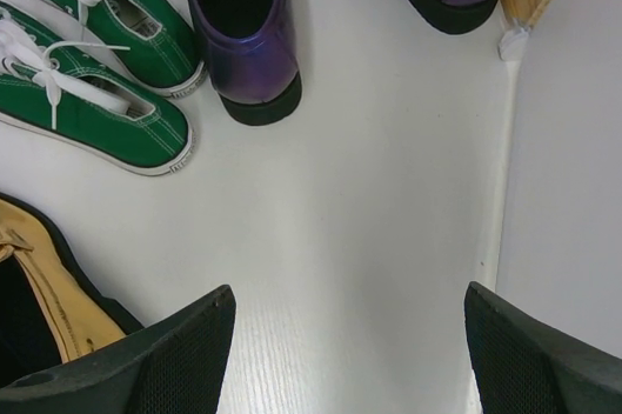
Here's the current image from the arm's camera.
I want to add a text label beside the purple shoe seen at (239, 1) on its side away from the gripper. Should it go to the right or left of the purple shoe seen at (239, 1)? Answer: Left
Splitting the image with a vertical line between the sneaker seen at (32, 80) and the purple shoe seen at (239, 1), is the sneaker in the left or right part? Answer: Left
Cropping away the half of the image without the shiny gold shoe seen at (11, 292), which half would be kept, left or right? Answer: Left
